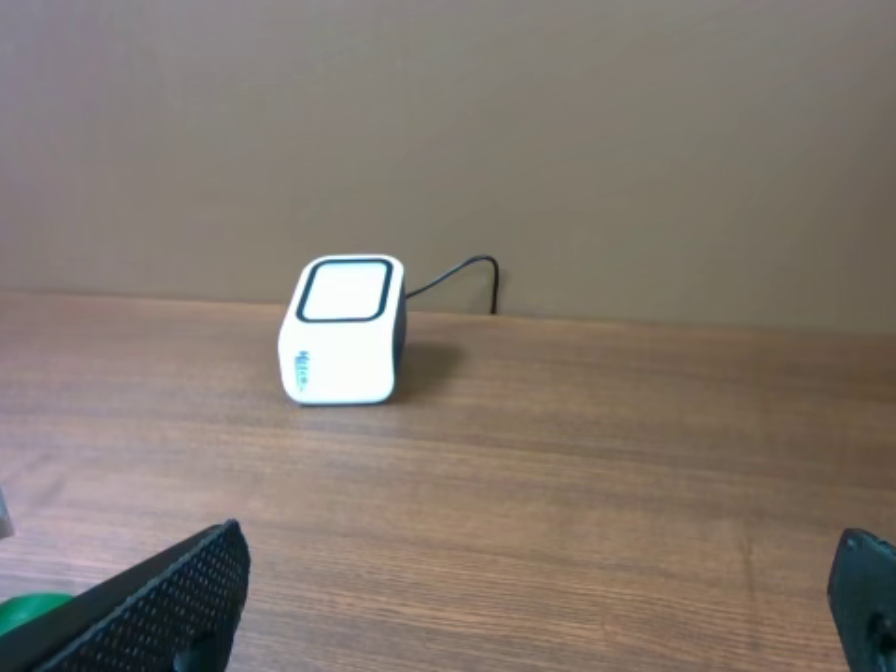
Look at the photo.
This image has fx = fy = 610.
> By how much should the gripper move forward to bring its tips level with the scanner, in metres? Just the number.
0.355
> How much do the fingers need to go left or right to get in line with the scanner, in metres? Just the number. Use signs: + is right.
-0.152
